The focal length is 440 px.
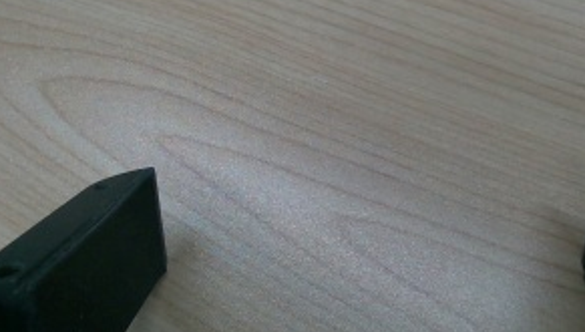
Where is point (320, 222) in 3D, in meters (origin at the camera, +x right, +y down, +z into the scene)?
(0.007, 0.013, 0.100)

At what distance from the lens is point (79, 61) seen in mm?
127

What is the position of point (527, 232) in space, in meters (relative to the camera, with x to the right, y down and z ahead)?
(0.053, 0.015, 0.094)

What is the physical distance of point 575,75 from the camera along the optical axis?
11.1 centimetres

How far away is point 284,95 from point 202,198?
1.34 inches

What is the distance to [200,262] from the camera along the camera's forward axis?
3.90 inches

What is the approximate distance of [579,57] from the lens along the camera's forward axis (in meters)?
0.11

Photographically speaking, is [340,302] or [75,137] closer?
[340,302]

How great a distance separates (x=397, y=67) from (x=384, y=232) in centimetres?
4.7

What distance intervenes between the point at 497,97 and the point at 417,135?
0.03 metres

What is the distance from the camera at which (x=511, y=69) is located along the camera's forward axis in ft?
0.37

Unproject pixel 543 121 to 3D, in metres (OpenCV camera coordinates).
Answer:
(0.064, -0.011, 0.106)

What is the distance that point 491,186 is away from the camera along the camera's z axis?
0.328 feet

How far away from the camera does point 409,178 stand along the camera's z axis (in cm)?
10.3

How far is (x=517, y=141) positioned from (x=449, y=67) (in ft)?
0.09

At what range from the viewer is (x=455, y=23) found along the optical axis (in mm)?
122

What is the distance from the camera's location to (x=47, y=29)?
5.26 inches

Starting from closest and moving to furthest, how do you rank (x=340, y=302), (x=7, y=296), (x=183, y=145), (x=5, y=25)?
(x=7, y=296)
(x=340, y=302)
(x=183, y=145)
(x=5, y=25)

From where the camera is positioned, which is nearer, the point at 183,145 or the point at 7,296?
the point at 7,296

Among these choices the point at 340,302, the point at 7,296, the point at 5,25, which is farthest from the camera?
the point at 5,25

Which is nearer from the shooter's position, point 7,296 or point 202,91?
point 7,296

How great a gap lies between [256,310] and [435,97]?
6.9 centimetres

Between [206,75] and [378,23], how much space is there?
0.169 ft
